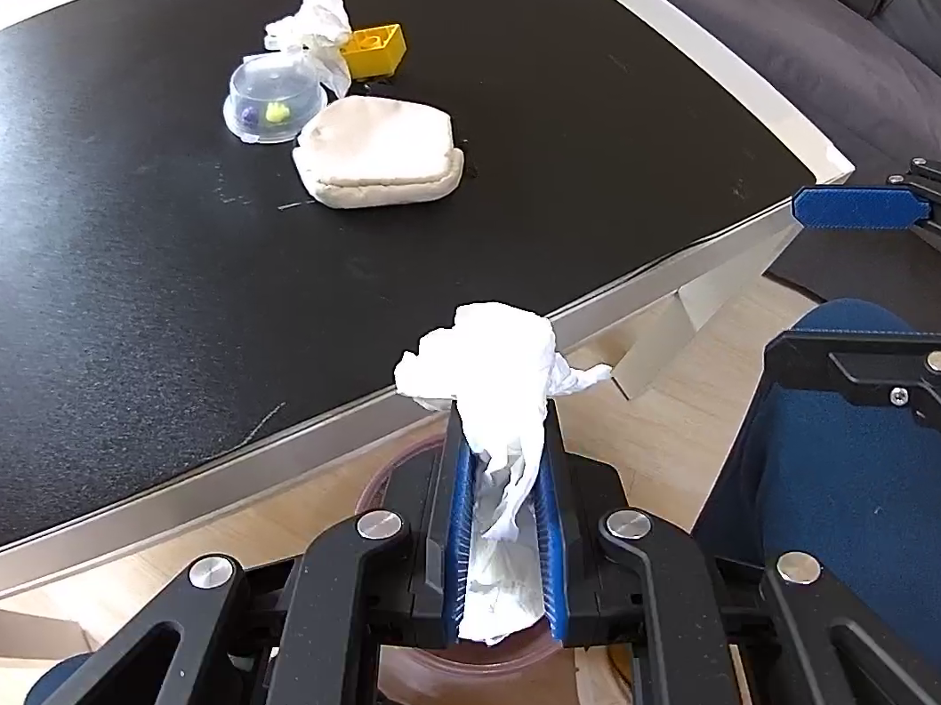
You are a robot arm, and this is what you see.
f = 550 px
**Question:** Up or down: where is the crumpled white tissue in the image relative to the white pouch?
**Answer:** Down.

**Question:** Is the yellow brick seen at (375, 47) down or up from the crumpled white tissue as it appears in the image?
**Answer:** Up.

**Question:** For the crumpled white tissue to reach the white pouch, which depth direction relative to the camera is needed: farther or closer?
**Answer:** Farther.

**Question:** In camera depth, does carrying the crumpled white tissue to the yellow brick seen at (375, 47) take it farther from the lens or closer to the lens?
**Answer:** Farther.

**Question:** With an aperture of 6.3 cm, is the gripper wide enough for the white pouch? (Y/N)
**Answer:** N.

